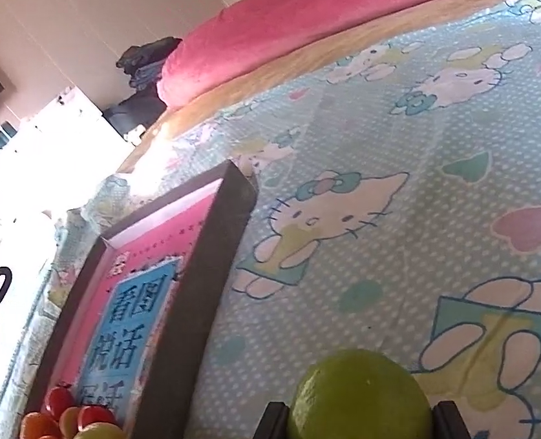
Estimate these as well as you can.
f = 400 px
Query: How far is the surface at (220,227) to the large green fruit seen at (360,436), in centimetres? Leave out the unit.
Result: 21.9
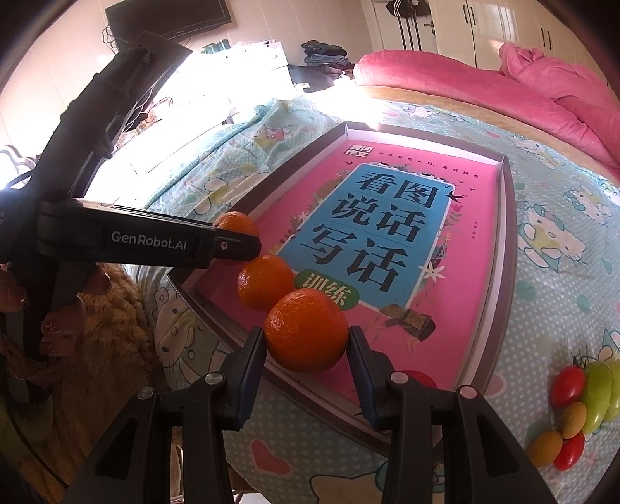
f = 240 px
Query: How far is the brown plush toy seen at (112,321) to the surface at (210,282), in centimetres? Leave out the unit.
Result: 10.4
